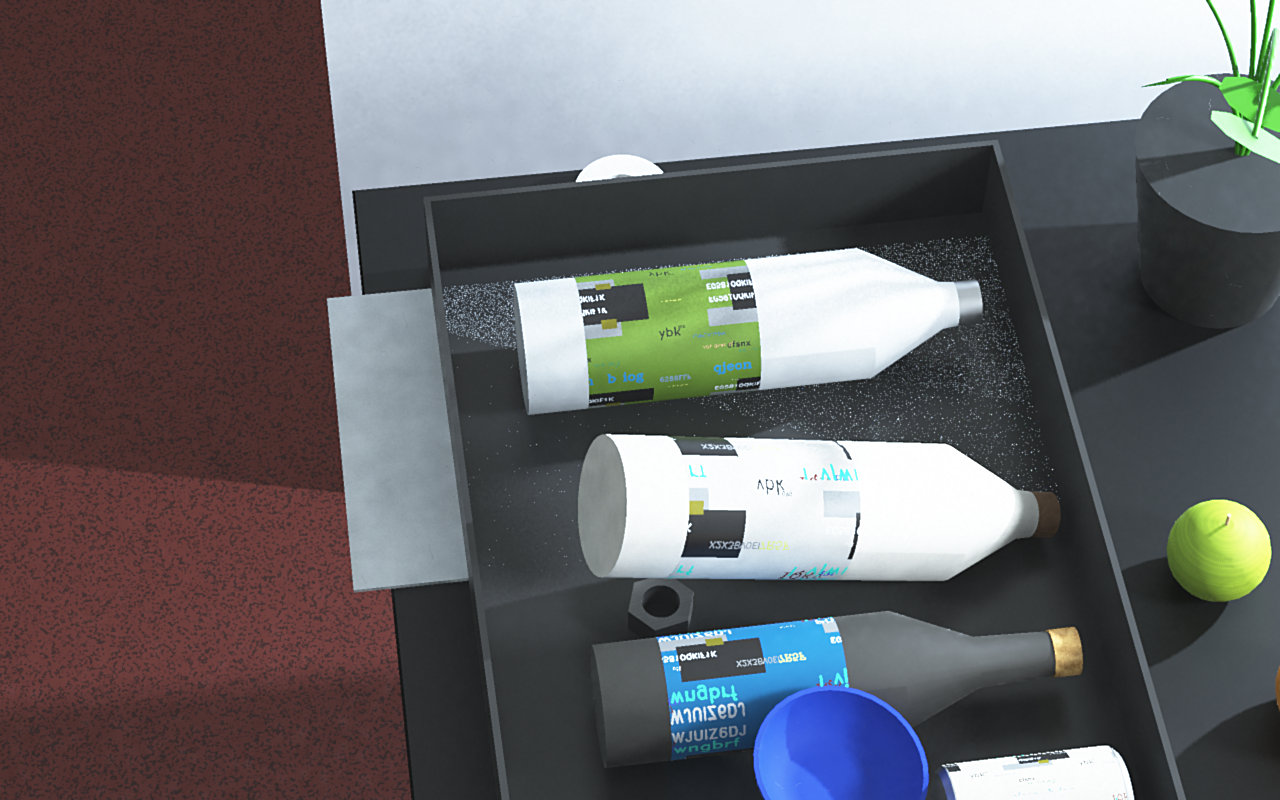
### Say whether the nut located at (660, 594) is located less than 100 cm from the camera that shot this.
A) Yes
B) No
B

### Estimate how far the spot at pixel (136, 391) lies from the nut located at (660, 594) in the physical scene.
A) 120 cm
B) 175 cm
A

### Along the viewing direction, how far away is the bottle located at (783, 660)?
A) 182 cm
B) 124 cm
A

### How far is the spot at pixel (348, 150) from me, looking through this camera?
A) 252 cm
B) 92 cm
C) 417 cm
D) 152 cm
A

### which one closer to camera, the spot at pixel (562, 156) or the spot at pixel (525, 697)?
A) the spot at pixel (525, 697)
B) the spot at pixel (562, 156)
A

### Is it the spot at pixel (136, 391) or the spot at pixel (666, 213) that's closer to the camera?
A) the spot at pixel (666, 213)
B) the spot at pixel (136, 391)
A

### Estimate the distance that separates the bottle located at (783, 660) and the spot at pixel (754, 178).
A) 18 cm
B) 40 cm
B

